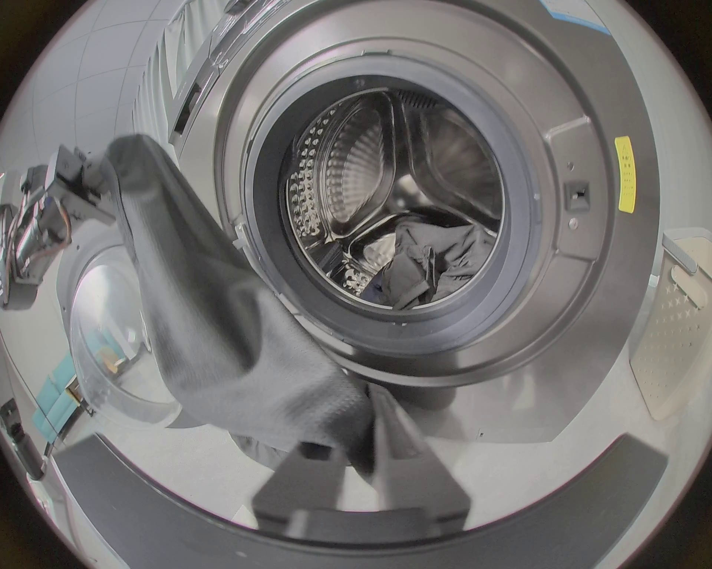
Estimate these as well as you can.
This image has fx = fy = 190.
From the lens, the surface at [464, 428] is about 271 millimetres away.
From the lens, the surface at [242, 171] is about 205 millimetres away.
From the lens, the surface at [234, 189] is about 229 millimetres away.
From the lens, the surface at [516, 340] is about 156 millimetres away.
From the lens, the surface at [212, 161] is about 209 millimetres away.
From the lens, the surface at [350, 351] is about 288 millimetres away.
From the look of it, the surface at [415, 180] is 361 millimetres from the camera.
Taking depth into account, the surface at [464, 428] and the surface at [242, 171] are 543 millimetres apart.
